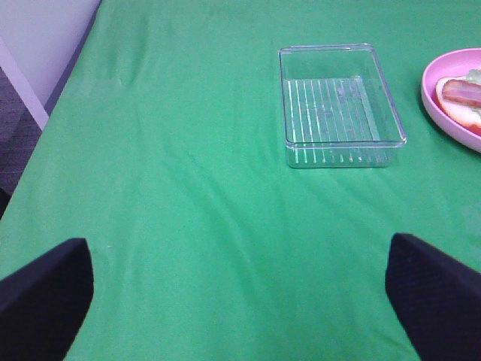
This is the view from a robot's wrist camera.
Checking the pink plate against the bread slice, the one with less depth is the bread slice.
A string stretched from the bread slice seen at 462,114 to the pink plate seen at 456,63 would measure five inches.
